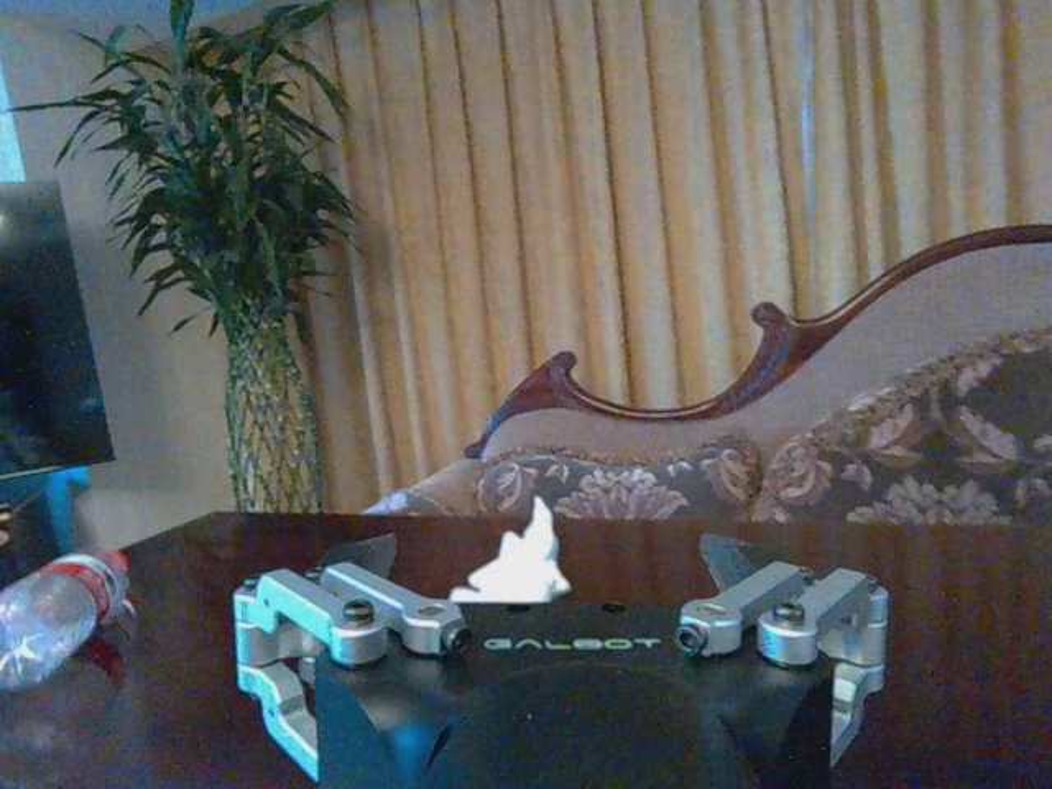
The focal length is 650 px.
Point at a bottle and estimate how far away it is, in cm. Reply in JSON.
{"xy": [53, 610], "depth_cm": 44.0}
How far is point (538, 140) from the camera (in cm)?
232.0
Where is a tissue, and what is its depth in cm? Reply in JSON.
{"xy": [521, 564], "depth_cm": 46.1}
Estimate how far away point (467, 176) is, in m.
2.444
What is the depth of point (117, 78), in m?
2.487
